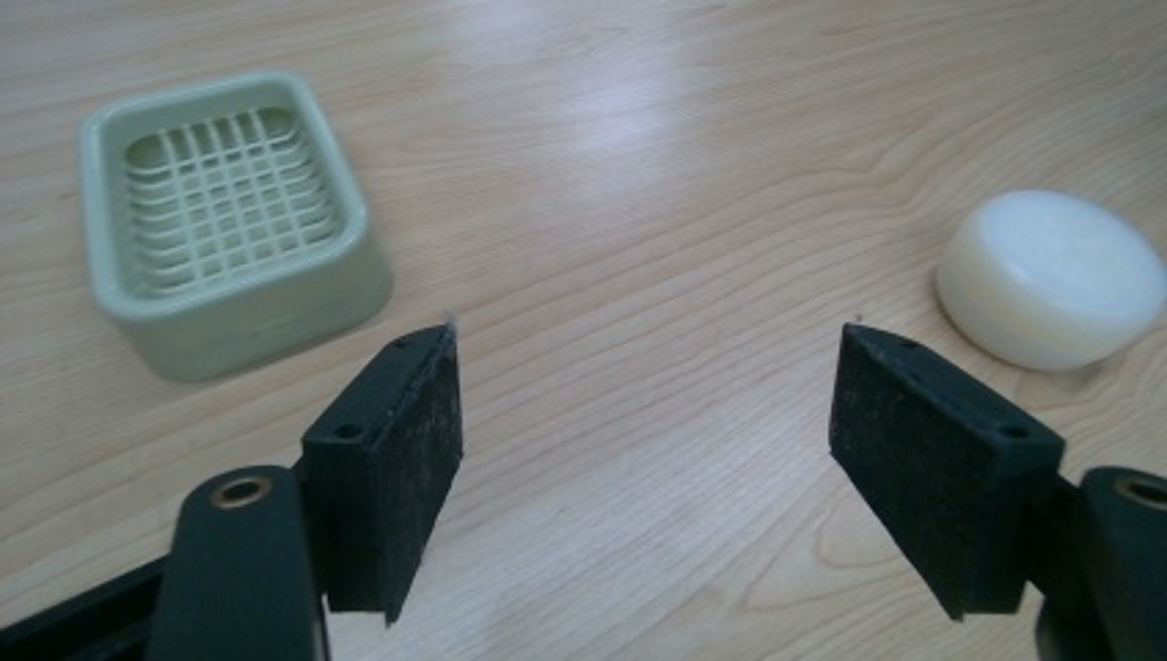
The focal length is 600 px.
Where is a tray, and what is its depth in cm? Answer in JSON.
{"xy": [227, 218], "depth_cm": 21.7}
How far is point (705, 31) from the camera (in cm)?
35.0
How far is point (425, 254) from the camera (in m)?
0.237
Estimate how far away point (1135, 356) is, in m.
0.222
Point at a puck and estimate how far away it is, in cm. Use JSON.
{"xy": [1052, 276], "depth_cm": 19.8}
